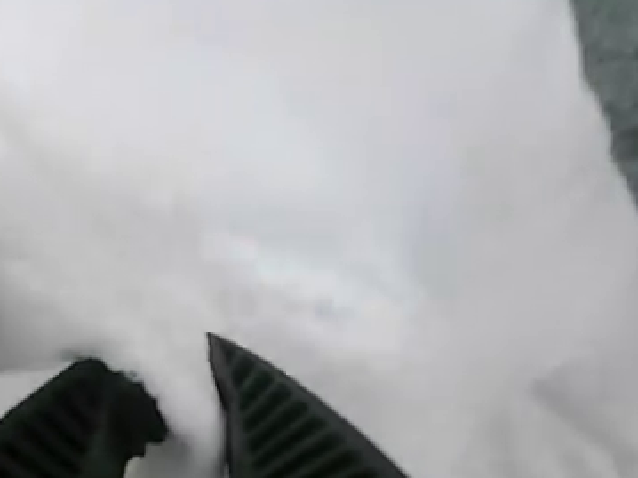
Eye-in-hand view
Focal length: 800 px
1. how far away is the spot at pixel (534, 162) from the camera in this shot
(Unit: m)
I'd say 0.139 meters.
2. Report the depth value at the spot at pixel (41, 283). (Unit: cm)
About 12.7 centimeters from the camera.
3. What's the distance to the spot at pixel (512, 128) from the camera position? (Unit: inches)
Roughly 5.4 inches.
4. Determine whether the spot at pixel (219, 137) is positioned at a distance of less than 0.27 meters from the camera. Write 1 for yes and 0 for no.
1
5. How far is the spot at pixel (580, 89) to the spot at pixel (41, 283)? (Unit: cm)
About 9.3 centimeters apart.
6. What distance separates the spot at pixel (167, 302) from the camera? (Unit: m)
I'd say 0.130 meters.
